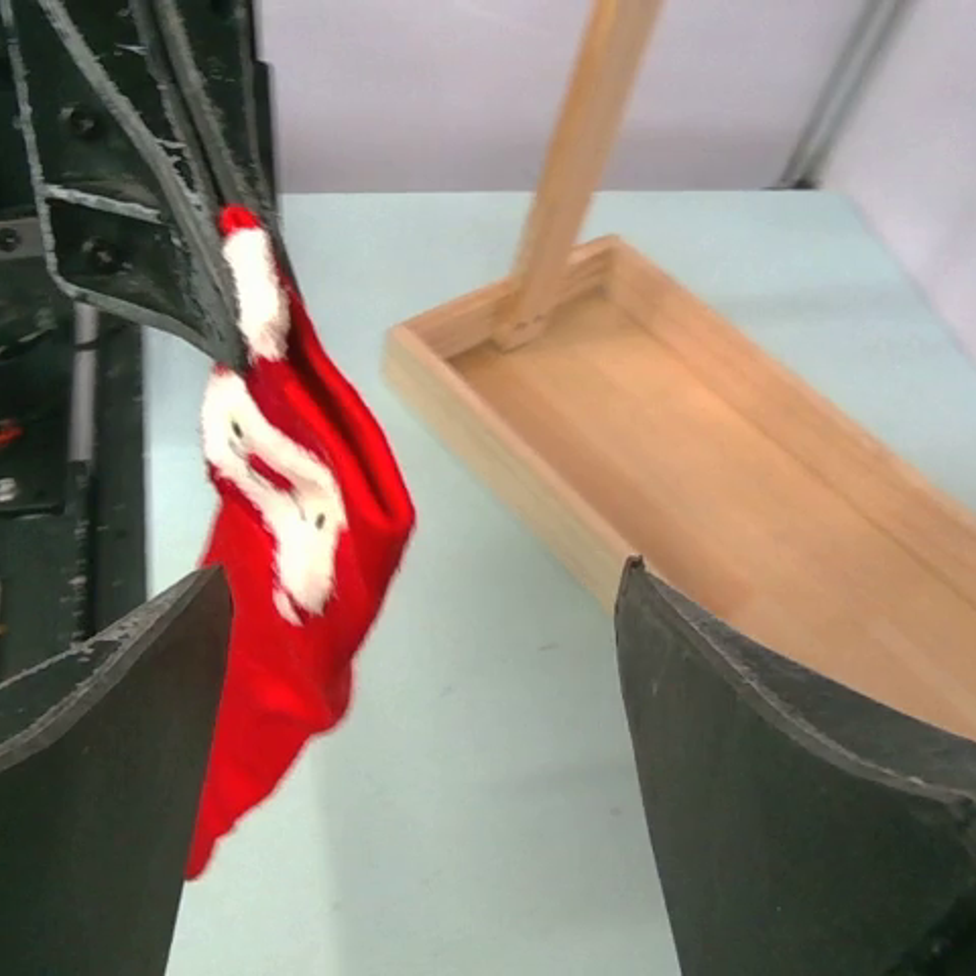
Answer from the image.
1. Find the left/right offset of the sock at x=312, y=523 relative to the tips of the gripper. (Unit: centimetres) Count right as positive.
-2.0
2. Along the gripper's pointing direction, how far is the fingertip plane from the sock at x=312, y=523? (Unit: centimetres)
1.7
